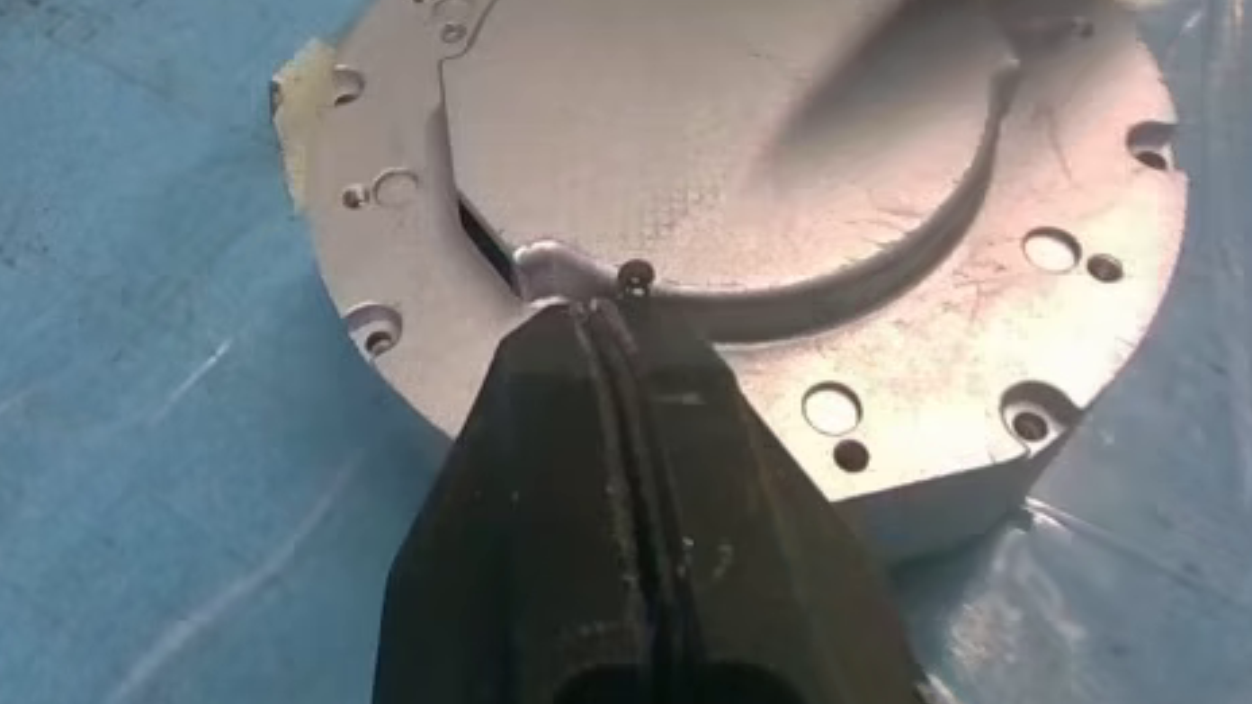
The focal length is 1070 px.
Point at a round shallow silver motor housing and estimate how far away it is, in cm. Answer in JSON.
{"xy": [902, 184], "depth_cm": 10.3}
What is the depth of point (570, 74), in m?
0.117
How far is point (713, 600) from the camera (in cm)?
6.0
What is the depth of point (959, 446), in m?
0.093
